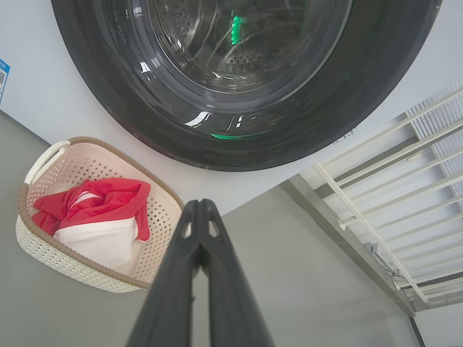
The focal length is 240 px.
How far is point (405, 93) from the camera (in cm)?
34.6
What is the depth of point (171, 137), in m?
0.46
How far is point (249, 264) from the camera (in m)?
0.94
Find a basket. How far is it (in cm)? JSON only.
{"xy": [80, 159], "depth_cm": 47.5}
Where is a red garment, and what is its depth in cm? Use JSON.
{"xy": [116, 204], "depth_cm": 43.3}
